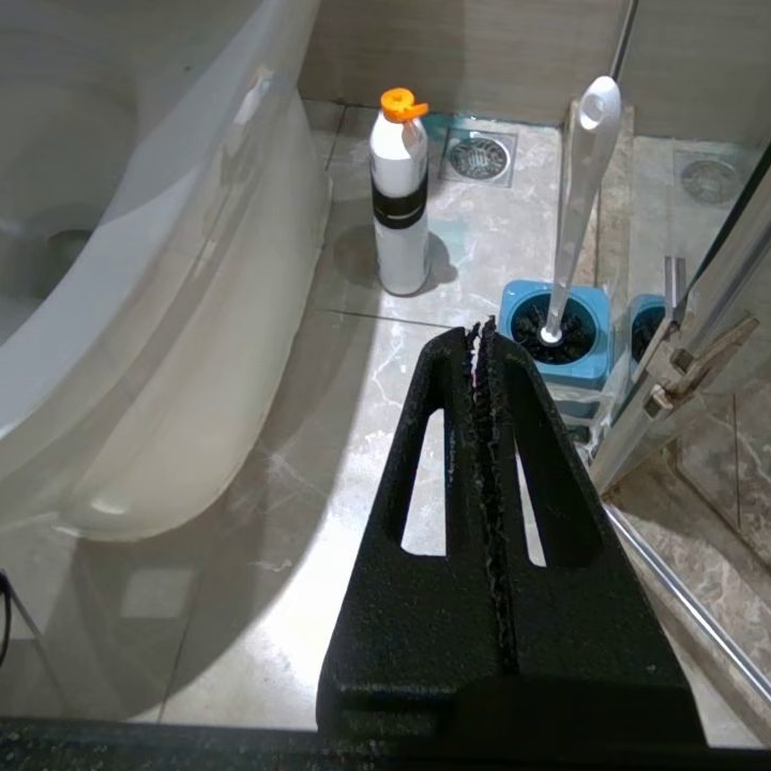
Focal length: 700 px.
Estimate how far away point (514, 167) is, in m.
0.901
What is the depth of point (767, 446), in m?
0.696
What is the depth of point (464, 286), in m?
0.819
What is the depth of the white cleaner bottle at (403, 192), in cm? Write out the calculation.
Real size ≈ 5.3 cm
Opposite edges: (372, 192), (427, 192)
Size in the image = 427 - 372 = 55 px
Depth = focal length * real size / size in the image = 700 * 5.3 / 55 = 67.5 cm
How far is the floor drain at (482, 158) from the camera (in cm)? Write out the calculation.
Real size ≈ 7.9 cm
Opposite edges: (448, 158), (508, 158)
Size in the image = 508 - 448 = 60 px
Depth = focal length * real size / size in the image = 700 * 7.9 / 60 = 92.2 cm
